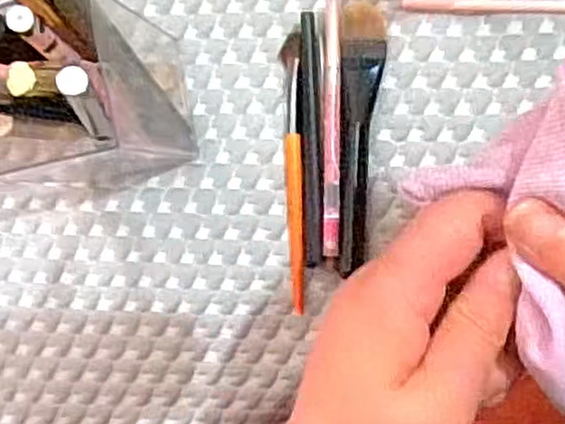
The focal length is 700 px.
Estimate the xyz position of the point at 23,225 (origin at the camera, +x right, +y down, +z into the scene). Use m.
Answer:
(-0.152, 0.008, 0.420)

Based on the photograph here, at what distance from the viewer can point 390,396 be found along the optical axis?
22.1cm

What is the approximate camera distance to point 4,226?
42.1 cm

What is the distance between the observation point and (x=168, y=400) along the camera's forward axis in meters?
0.410

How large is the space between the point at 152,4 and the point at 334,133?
5.24 inches

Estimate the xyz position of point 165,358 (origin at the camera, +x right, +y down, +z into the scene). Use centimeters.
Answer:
(-6.7, 8.4, 40.6)

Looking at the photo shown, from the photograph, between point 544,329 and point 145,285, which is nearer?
point 544,329

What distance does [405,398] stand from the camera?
0.725 feet

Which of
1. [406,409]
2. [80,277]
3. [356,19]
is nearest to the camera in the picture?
[406,409]

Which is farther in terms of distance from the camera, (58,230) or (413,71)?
(58,230)

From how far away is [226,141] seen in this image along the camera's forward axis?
0.393m

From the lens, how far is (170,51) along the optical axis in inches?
15.84

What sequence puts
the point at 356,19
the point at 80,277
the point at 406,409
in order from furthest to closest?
the point at 80,277 > the point at 356,19 > the point at 406,409

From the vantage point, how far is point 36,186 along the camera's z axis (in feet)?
1.378

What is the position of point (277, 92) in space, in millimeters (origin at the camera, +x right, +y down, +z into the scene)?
(-3, -66, 386)

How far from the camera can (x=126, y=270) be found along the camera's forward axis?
40.6 centimetres

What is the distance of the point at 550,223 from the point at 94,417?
0.305 metres

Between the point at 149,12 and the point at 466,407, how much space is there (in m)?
0.287

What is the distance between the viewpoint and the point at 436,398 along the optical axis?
0.221m

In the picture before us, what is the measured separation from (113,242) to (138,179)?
0.039m

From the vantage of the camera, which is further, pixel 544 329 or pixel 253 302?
pixel 253 302

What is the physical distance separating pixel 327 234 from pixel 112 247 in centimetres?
12.7

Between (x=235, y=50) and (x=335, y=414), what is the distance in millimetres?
232
